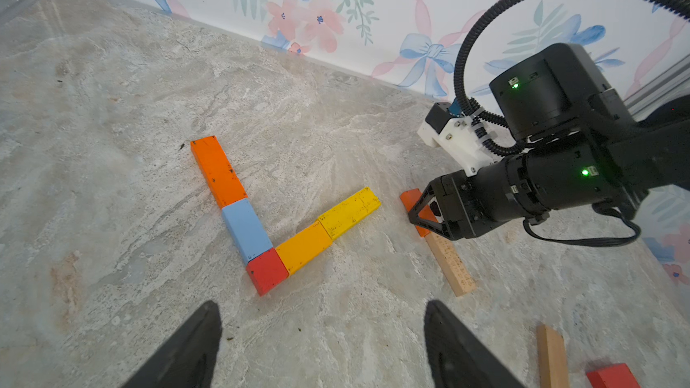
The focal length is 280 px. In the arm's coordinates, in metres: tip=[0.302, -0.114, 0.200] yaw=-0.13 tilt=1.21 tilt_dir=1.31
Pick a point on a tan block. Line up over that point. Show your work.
Tan block: pixel (449, 262)
Where the gripper would land: (248, 372)
Gap right in the image ≈ 0.226 m
Gap up in the image ≈ 0.109 m
Image right, in the arm's axes = (cos(yaw), sin(yaw)) = (cos(-0.13), sin(-0.13)) = (0.992, -0.130)
Image up, in the arm's axes = (-sin(yaw), cos(yaw)) = (0.130, 0.992)
Move = gap right × image right + gap up × image up = 0.226 × (0.992, -0.130) + 0.109 × (0.130, 0.992) = (0.238, 0.079) m
Goal = tip + move = (0.302, -0.114) + (0.238, 0.079) = (0.540, -0.035) m
Length of the move = √(0.238² + 0.079²) = 0.251 m
Lined up to begin with (within 0.02 m)? 0.251 ≥ 0.02, so no
